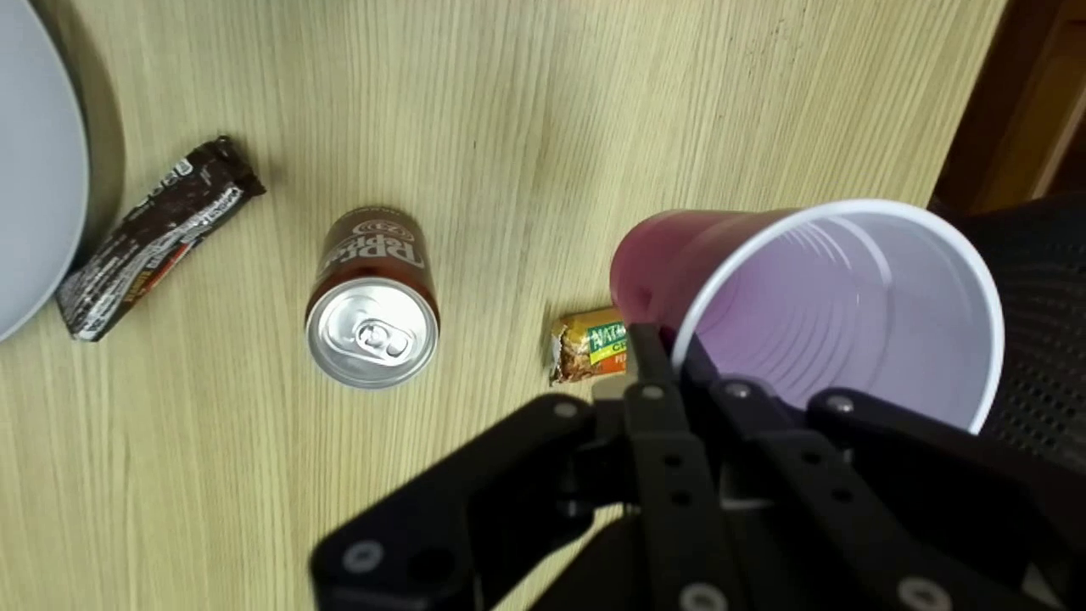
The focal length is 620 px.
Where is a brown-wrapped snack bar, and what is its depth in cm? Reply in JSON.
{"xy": [161, 242], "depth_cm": 32.0}
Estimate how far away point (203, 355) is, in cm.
36.2
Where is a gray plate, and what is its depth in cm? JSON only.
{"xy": [35, 170], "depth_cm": 30.1}
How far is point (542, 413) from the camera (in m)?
0.119
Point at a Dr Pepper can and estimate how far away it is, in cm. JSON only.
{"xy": [374, 297], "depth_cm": 26.1}
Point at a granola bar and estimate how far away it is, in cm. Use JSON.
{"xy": [590, 344], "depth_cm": 39.5}
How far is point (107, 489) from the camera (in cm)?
38.5
